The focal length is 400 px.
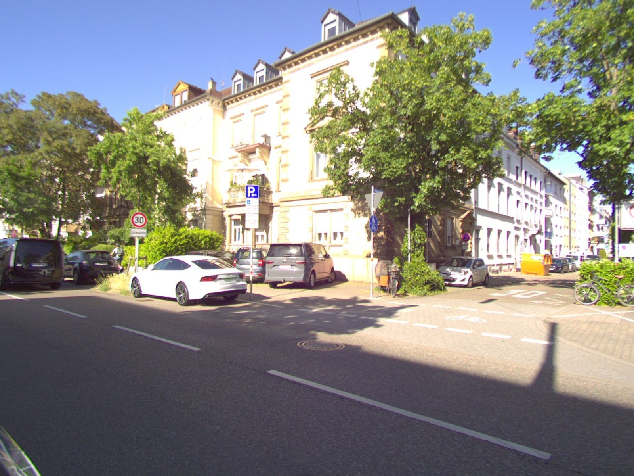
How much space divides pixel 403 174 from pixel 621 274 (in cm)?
748

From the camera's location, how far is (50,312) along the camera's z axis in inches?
391

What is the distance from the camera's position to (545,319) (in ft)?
31.6

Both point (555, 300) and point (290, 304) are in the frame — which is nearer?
point (290, 304)

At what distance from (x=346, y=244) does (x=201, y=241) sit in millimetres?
9092

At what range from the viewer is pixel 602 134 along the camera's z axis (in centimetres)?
1257

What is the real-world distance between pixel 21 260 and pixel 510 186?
38.0 m

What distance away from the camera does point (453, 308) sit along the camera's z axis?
38.9 ft

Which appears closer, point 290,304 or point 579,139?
point 290,304

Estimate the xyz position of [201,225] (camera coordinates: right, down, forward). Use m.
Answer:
(-8.87, -0.96, 30.18)

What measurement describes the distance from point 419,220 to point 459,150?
308 cm

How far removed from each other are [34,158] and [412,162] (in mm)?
27402

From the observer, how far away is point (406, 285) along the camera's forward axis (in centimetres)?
1548

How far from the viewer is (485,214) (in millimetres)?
32016

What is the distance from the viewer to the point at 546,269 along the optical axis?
33.0 metres

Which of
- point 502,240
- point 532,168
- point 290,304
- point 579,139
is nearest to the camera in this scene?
point 290,304

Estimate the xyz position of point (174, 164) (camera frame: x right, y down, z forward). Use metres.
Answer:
(-5.75, -2.87, 15.87)

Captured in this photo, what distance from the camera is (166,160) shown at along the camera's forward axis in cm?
1402

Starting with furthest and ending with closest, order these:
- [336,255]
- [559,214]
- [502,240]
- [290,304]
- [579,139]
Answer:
[559,214]
[502,240]
[336,255]
[579,139]
[290,304]

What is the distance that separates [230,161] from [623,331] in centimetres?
2663

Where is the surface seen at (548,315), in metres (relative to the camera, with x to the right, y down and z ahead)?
(6.11, 1.99, 10.58)

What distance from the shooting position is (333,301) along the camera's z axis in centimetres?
1327

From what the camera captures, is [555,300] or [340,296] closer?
[340,296]
